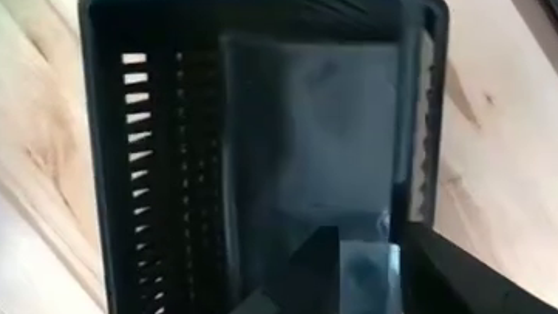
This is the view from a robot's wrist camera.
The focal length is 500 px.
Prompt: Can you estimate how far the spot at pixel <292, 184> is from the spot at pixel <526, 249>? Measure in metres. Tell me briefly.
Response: 0.113 m

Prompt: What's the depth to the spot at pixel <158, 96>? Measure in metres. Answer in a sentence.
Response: I'd say 0.176 m.

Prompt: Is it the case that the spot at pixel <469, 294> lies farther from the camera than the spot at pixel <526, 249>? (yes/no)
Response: No

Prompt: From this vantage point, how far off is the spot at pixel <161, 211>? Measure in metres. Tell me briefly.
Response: Roughly 0.182 m from the viewpoint.

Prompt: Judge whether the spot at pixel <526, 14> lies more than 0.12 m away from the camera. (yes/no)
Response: Yes

